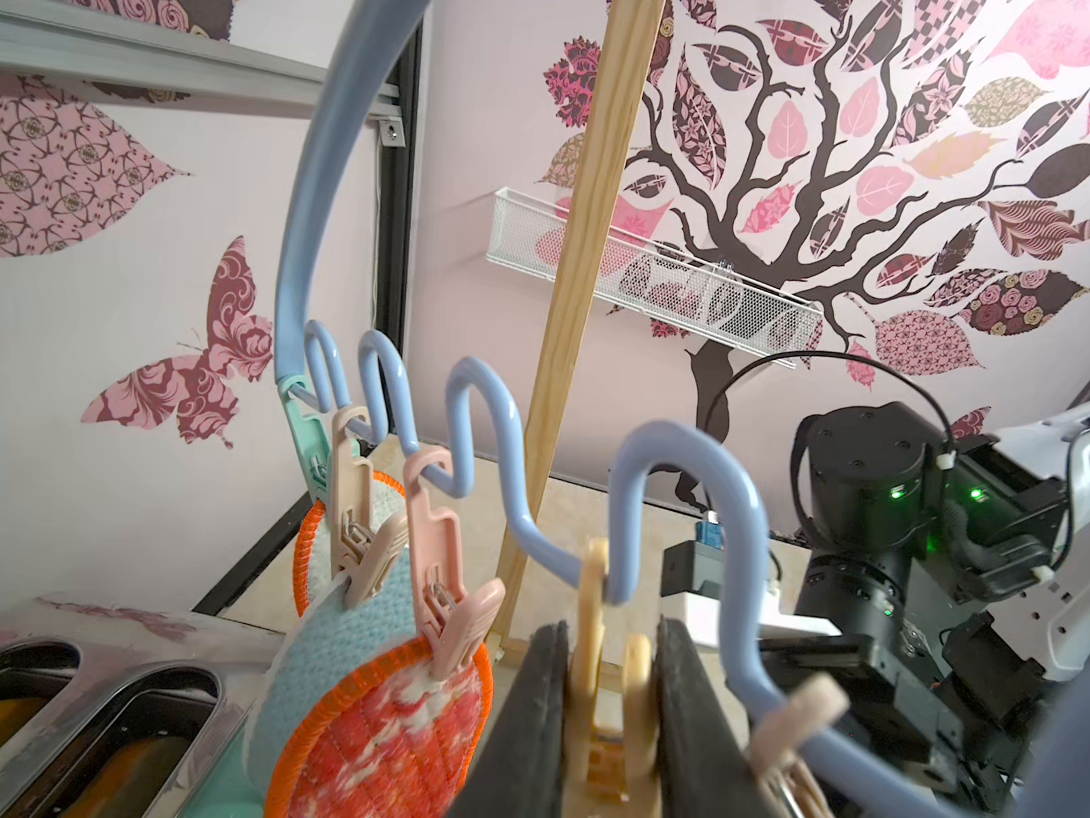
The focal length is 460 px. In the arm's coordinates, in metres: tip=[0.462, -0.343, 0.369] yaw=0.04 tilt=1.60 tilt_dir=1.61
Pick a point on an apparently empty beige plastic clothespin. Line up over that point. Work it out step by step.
Apparently empty beige plastic clothespin: pixel (597, 602)
Going straight down, the gripper lands at: (603, 650)
Gap right in the picture ≈ -0.005 m
Gap up in the picture ≈ -0.007 m (as if seen from straight overhead; perspective puts the point's pixel above the landing spot)
Picture right, in the arm's axes = (cos(yaw), sin(yaw)) = (cos(0.04), sin(0.04)) = (0.999, 0.040)
Picture up, in the arm's axes = (-sin(yaw), cos(yaw)) = (-0.040, 0.999)
Move = gap right × picture right + gap up × picture up = -0.005 × (0.999, 0.040) + (-0.007) × (-0.040, 0.999) = (-0.005, -0.007) m
Target = tip + move = (0.462, -0.343) + (-0.005, -0.007) = (0.457, -0.350) m
Length of the move = √((-0.005)² + (-0.007)²) = 0.009 m
Lined up before moving (within 0.02 m)? 0.009 < 0.02, so yes
